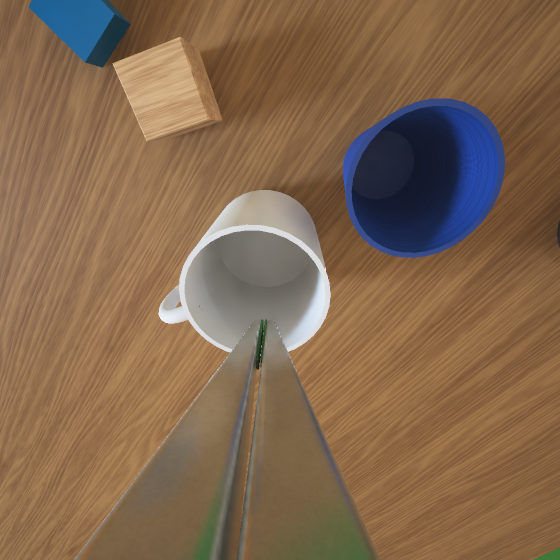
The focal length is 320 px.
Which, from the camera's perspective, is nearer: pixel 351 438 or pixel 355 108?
pixel 355 108

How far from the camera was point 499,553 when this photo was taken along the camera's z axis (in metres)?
0.477

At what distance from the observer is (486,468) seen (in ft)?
1.278

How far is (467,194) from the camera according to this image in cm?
17.6

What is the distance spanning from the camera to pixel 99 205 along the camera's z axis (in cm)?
25.6

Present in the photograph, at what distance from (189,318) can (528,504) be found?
20.76 inches

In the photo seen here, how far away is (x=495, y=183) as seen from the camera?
0.157 meters

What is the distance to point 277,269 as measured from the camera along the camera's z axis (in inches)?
10.73

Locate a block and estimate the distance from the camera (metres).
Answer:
(84, 26), 0.187 metres

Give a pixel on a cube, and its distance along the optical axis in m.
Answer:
(168, 90), 0.182 m

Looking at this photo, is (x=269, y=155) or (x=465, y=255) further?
(x=465, y=255)

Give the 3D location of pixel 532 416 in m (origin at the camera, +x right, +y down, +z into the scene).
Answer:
(0.279, 0.151, 0.348)

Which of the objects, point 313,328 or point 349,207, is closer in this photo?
point 349,207

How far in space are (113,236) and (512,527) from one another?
633mm

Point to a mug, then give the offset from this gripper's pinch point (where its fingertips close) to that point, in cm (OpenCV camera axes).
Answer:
[254, 273], offset (-1.6, -2.3, 14.8)

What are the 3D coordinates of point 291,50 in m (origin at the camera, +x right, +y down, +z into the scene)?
(0.008, -0.150, 0.207)

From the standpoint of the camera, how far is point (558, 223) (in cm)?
25.2

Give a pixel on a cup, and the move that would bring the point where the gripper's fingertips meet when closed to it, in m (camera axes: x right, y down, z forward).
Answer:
(423,177), offset (0.106, -0.089, 0.092)

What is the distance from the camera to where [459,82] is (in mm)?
212

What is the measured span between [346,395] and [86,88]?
0.353 meters

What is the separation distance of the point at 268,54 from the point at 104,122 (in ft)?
0.414
